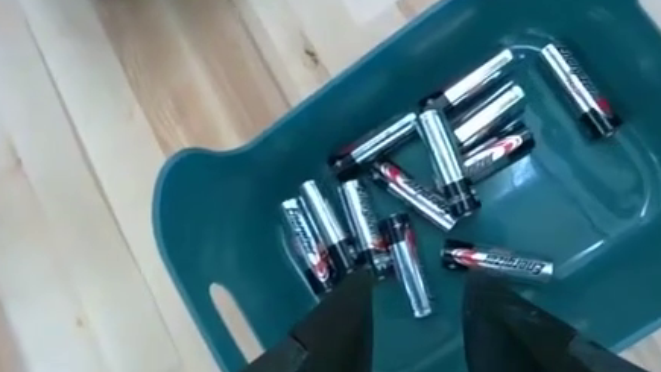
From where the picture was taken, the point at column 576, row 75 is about 21.6 cm away.
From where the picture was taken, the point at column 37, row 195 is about 31.2 cm away.
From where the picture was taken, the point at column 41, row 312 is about 29.9 cm away.
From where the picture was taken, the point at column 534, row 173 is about 22.5 cm away.
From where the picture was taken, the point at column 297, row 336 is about 7.4 cm away.
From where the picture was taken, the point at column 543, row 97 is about 22.8 cm away.
